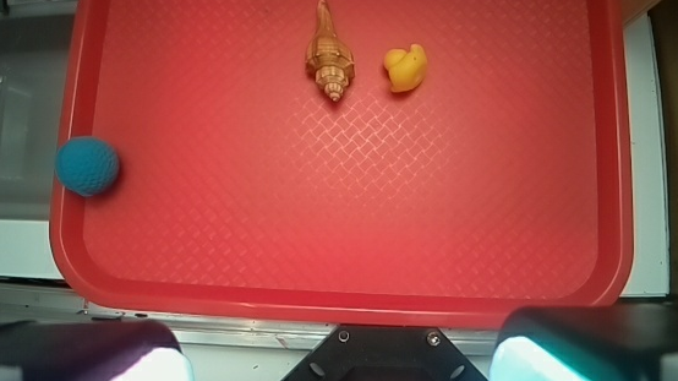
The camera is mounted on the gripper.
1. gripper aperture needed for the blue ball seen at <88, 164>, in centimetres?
~4.6 centimetres
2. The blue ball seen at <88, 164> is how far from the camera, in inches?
~11.6 inches
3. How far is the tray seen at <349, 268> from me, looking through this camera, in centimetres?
~30.9 centimetres
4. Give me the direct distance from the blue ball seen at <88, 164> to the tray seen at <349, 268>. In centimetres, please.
~21.0 centimetres
